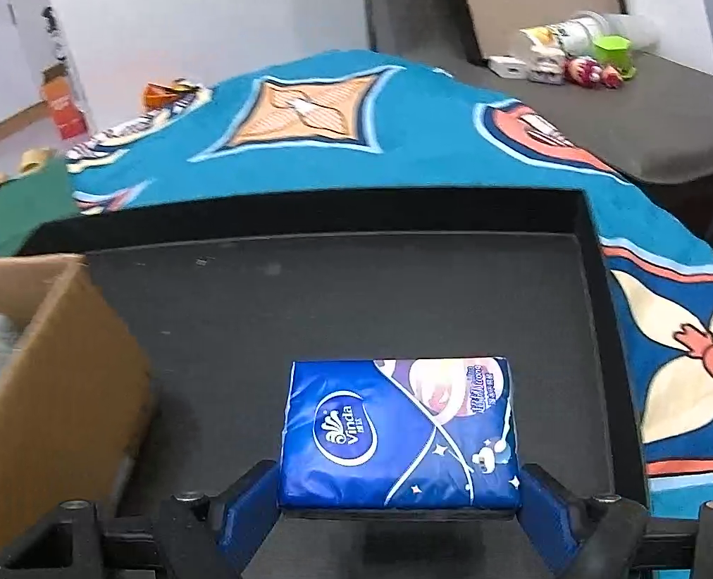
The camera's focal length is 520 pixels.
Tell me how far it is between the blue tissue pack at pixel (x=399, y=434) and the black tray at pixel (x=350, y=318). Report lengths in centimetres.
About 15.2 centimetres, straight-line.
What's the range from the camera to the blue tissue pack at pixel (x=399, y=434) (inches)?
Close to 5.1 inches.
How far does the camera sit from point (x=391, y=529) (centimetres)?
Around 19.4 centimetres.
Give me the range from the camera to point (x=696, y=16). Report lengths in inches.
Depth: 24.0 inches.
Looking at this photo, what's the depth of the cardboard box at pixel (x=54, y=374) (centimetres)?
Estimated at 17.2 centimetres.
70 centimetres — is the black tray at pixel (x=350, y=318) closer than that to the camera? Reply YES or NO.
YES
